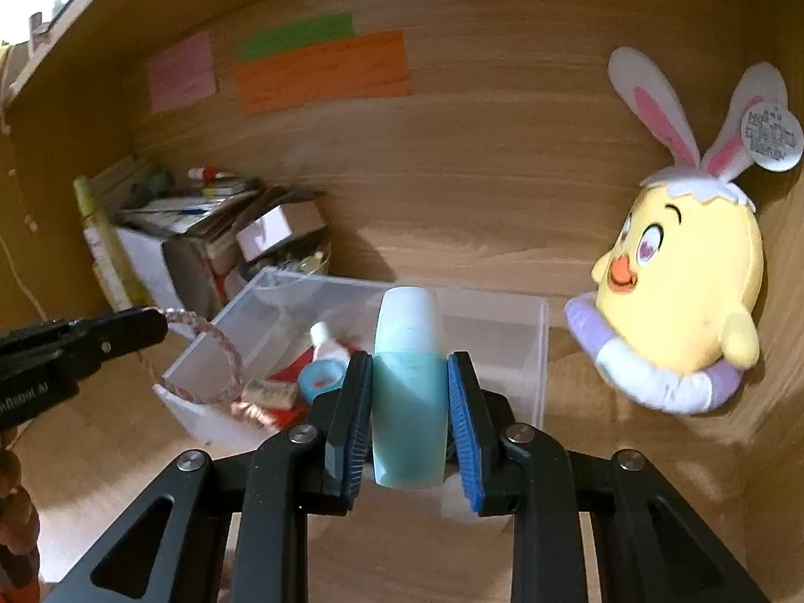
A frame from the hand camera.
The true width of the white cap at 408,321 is 2.3 cm.
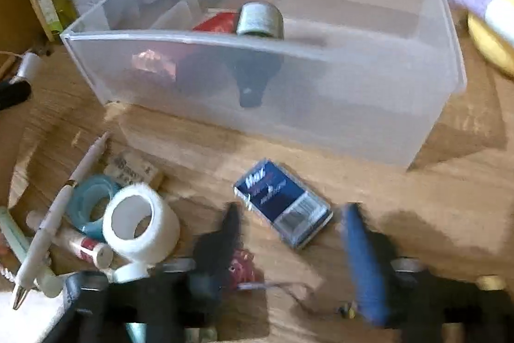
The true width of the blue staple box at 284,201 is 2.9 cm.
